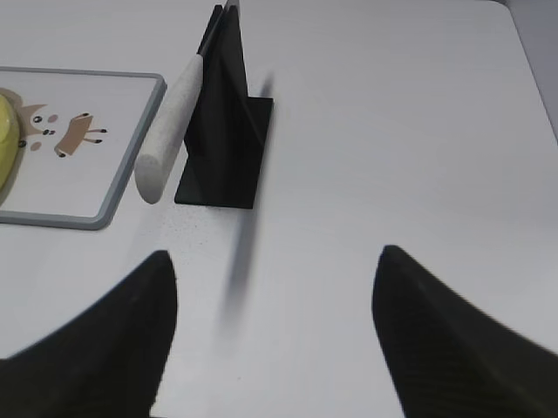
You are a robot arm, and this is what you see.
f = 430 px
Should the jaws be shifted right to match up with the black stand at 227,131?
No.
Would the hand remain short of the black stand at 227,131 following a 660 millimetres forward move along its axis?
No.
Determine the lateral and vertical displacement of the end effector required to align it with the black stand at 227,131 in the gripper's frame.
Left by 40 millimetres, down by 40 millimetres.
